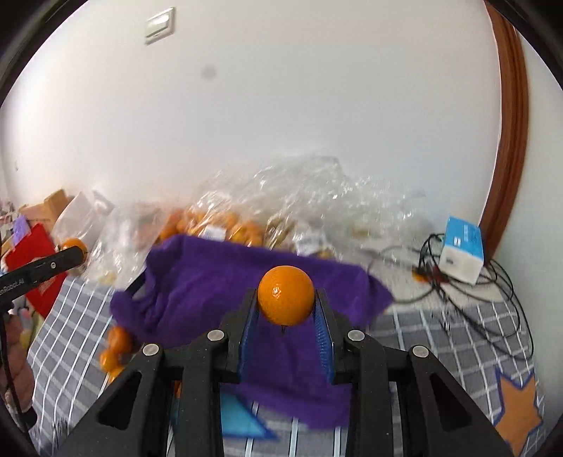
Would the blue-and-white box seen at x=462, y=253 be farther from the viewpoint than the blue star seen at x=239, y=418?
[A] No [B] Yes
[B] Yes
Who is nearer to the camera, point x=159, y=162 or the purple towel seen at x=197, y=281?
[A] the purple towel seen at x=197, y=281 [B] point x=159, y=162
[A] the purple towel seen at x=197, y=281
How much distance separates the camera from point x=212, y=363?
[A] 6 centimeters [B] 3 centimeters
[A] 6 centimeters
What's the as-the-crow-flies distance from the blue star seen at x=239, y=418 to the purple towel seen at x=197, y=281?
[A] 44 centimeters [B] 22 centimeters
[B] 22 centimeters
